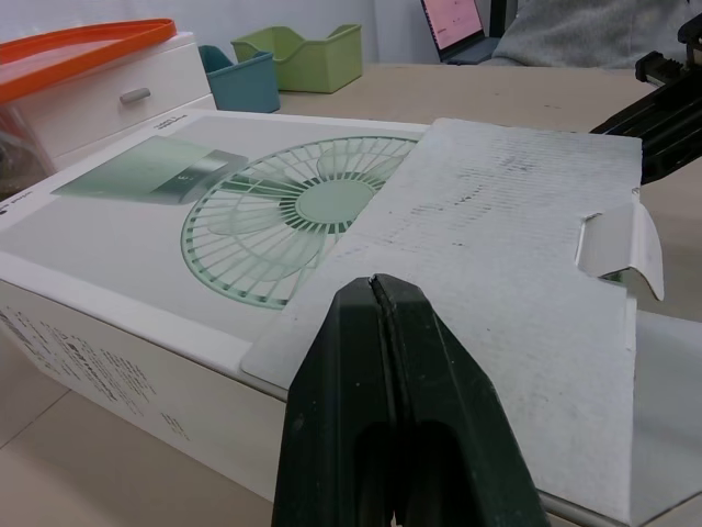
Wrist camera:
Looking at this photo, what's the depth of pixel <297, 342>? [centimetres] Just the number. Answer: 10.5
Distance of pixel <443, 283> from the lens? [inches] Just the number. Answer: 4.6
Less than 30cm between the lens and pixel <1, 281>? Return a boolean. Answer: True
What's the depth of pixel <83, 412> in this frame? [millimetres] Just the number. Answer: 195
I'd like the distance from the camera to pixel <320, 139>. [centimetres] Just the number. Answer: 20.4
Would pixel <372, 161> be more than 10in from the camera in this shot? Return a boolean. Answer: False
